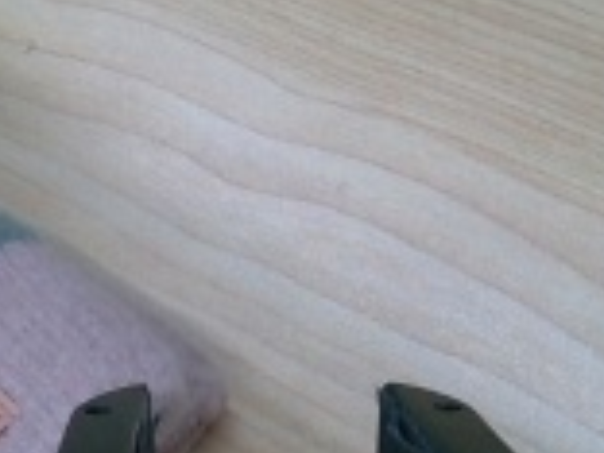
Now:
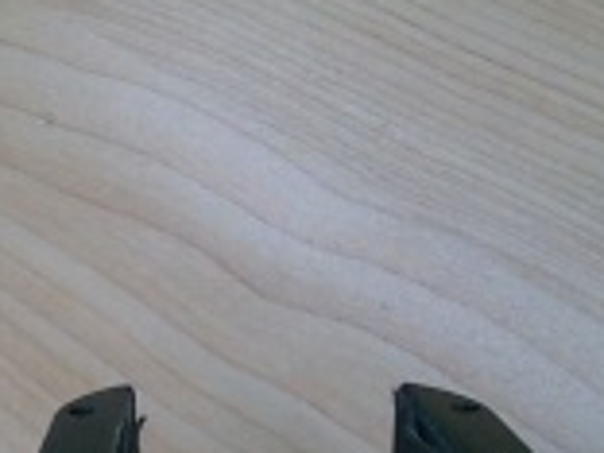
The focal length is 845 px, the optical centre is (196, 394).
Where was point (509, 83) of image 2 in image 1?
out of view
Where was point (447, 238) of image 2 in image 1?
[396, 124]
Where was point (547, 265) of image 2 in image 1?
[485, 141]
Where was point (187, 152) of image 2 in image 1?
[159, 67]
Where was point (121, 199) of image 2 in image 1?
[101, 110]
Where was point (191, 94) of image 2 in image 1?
[160, 17]
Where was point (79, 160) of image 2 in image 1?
[60, 80]
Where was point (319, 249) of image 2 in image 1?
[282, 141]
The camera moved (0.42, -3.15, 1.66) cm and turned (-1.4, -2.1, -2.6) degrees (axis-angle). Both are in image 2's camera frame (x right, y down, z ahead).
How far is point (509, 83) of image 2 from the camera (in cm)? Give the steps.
Match in image 1: out of view, so can't triangulate
Depth ≈ 17.8 cm
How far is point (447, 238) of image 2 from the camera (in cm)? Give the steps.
Match in image 1: (396, 124)
Lens distortion: small
Without the rotation = (396, 124) rotated by (1.4, 2.1, 2.6) degrees = (444, 109)
Shift in y = 109 − 238 = -129 px
Pixels from centre = 109 − 394 = -285 px
Depth = (focal length × move down − pixels from centre × move ahead) ÷ shift = (845 × (-3.15) − (-285) × 1.66) ÷ (-129) = (-2661.75 − (-473.1)) ÷ (-129) = -2188.65 ÷ (-129) = 17.0 cm
